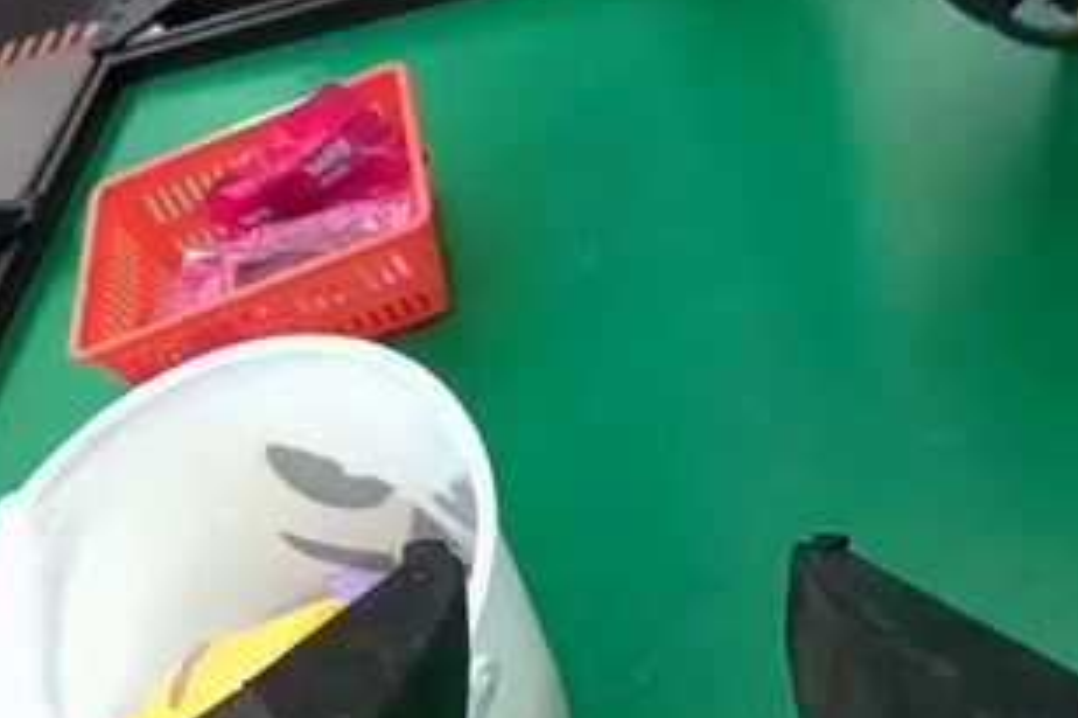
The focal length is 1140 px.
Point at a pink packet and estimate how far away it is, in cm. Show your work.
Location: (327, 159)
Endpoints: (287, 111), (314, 209)
Span in pixels = √((314 - 287)² + (209 - 111)²) = 102 px
Real span ≈ 4.3 cm
Distance = focal length · real span / span in pixels = 1140 · 4.3 / 102 = 48.1 cm
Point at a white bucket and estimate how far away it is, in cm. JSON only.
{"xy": [288, 453], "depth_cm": 33.3}
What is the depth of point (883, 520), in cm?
34.3
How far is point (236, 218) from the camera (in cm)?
51.2
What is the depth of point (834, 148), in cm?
45.0
